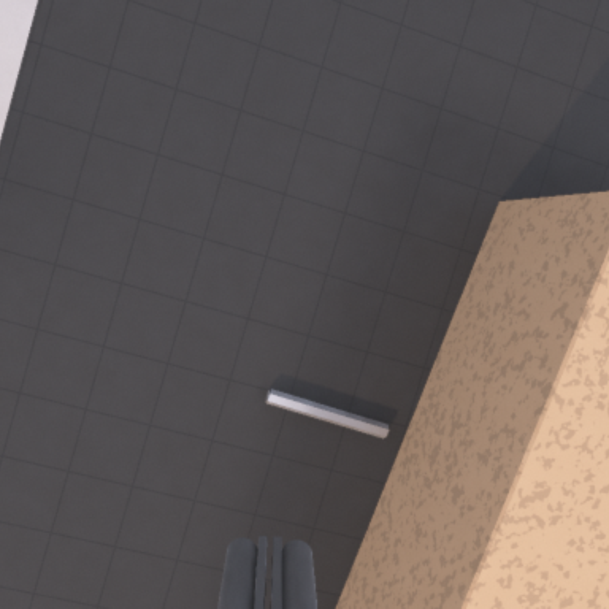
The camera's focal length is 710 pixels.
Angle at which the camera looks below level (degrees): 77
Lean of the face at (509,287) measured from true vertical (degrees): 0
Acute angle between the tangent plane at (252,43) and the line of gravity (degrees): 90
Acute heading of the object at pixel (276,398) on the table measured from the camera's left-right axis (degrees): 19
